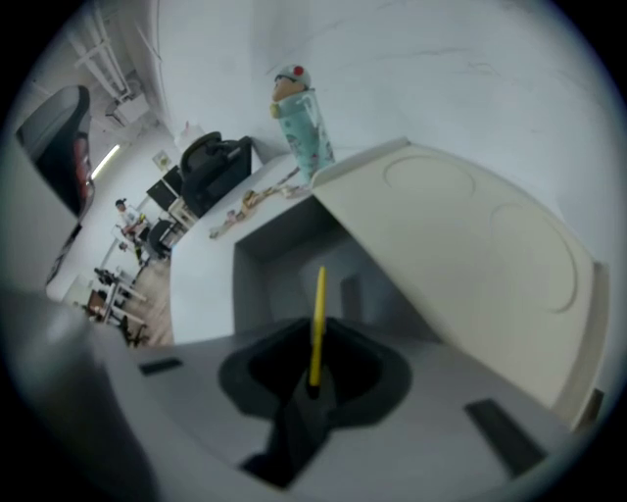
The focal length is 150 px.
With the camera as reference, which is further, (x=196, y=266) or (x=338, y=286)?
(x=196, y=266)

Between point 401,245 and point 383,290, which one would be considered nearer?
point 401,245

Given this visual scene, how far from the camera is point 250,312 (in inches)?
4.64

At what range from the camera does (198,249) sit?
334 millimetres

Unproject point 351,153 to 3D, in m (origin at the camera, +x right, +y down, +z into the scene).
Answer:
(0.098, -0.251, 0.353)

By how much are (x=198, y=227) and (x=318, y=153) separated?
0.472 m

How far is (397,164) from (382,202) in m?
0.062

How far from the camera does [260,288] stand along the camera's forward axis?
15.4 cm

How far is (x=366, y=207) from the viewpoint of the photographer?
106 mm

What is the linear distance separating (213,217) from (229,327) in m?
0.418

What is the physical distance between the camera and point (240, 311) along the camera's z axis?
4.25 inches

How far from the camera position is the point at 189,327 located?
180 millimetres

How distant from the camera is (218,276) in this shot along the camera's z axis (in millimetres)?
231

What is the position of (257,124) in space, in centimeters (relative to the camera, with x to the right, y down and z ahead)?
(-26.6, -56.7, 54.0)

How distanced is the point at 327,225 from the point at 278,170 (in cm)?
40.7

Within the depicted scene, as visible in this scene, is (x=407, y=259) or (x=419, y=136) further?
(x=419, y=136)

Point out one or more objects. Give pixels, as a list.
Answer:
- thin yellow stick [318,323]

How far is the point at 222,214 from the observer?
0.411 meters
